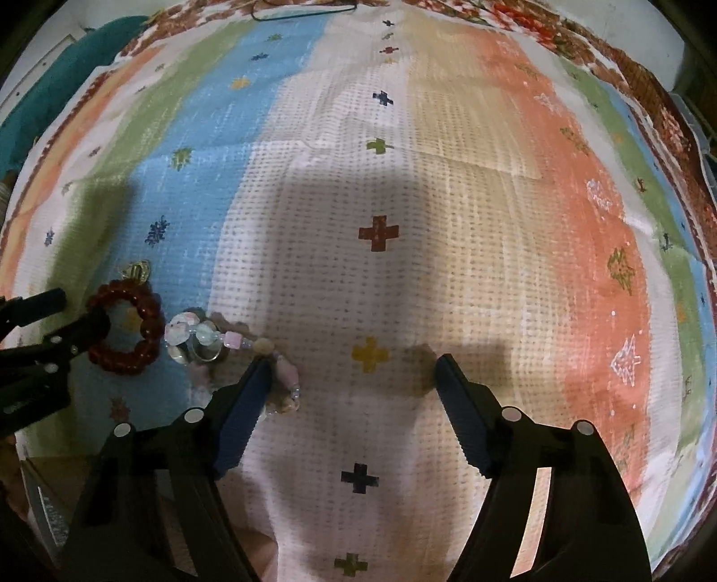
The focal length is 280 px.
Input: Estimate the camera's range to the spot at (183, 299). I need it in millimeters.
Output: 124 mm or so.
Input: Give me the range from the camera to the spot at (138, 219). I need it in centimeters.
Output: Somewhere near 14 cm.
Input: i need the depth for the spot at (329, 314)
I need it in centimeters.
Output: I'd say 12 cm.
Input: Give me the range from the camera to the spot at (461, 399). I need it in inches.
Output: 3 in from the camera.
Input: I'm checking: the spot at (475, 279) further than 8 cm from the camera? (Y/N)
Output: Y
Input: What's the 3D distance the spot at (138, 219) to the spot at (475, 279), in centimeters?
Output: About 21 cm apart.
